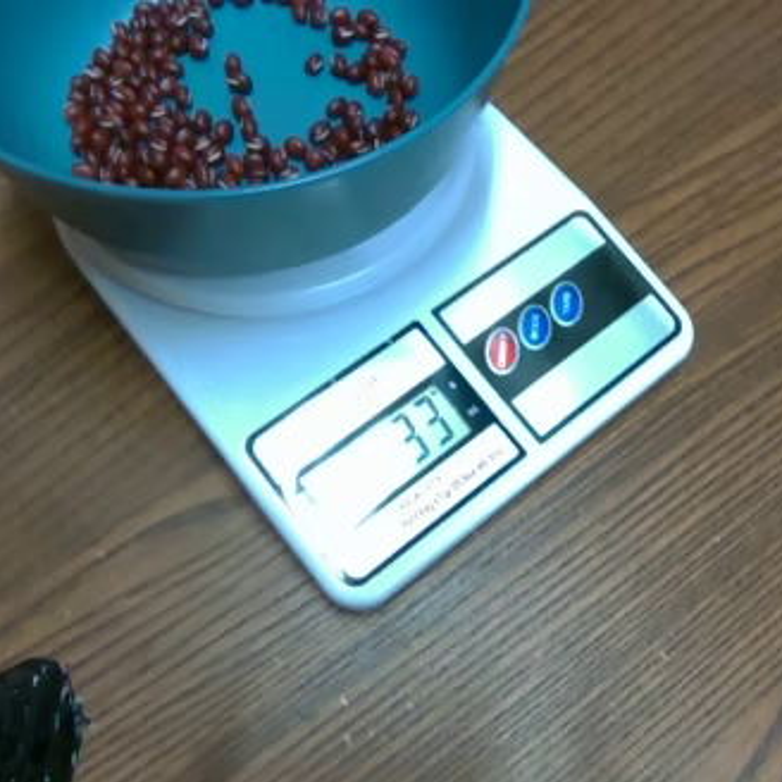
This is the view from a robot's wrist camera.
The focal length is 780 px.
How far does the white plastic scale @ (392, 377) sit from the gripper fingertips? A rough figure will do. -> Around 0.16 m to the white plastic scale @ (392, 377).
